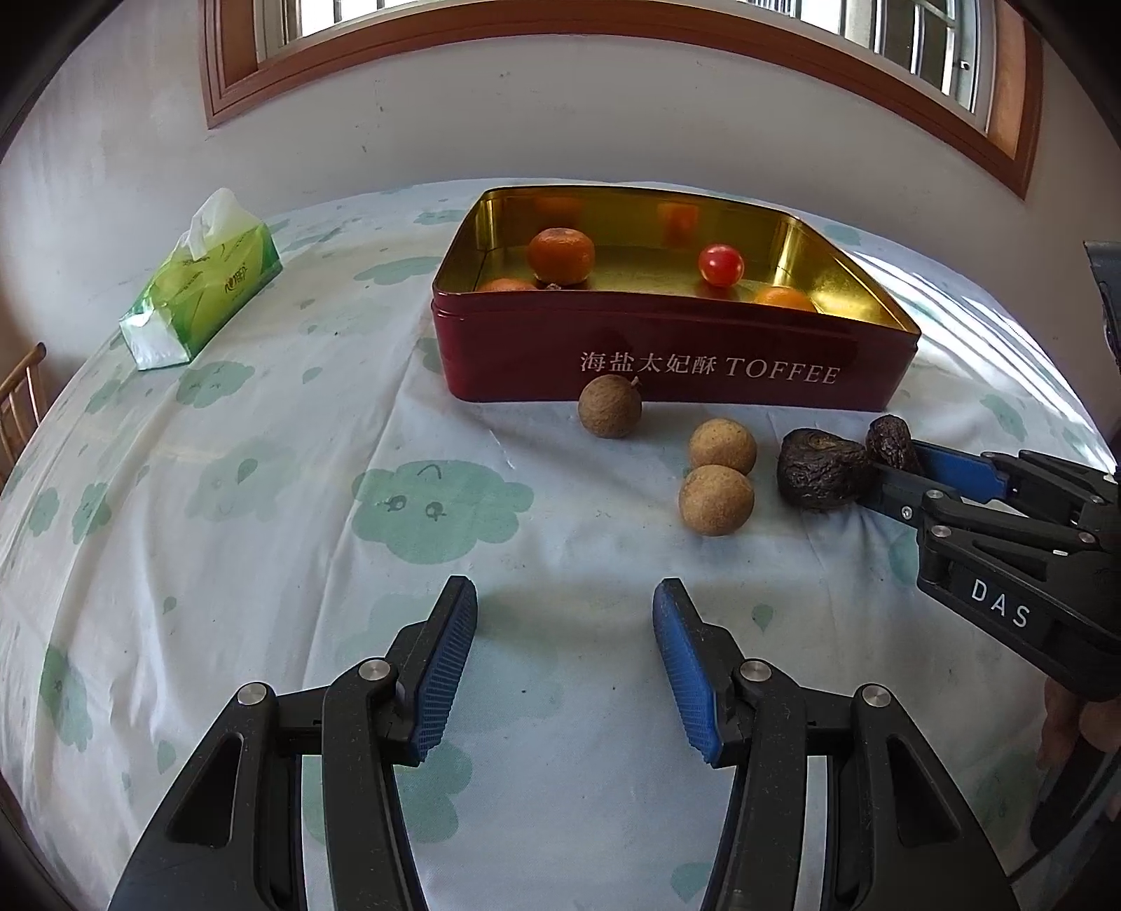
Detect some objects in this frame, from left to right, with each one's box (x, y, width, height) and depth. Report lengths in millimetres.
1. red toffee tin box: [432, 186, 488, 225]; 151 mm
2. brown longan fruit: [577, 374, 65, 65]; 154 mm
3. brown longan fruit: [678, 465, 77, 71]; 128 mm
4. brown longan fruit: [688, 418, 69, 57]; 142 mm
5. red cherry tomato: [698, 244, 47, 44]; 241 mm

